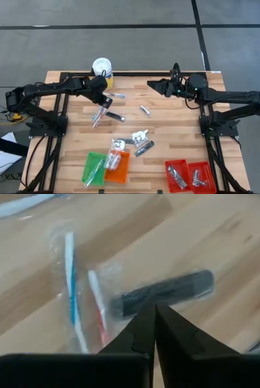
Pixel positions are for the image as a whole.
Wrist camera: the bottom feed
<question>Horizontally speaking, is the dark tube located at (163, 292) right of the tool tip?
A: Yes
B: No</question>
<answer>A</answer>
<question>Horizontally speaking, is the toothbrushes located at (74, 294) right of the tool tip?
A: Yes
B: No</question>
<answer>B</answer>
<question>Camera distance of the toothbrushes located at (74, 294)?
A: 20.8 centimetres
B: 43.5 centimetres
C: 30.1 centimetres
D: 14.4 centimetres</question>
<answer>A</answer>
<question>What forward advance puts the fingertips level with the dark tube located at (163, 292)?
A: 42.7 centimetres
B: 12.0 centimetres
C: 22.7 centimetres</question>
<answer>B</answer>
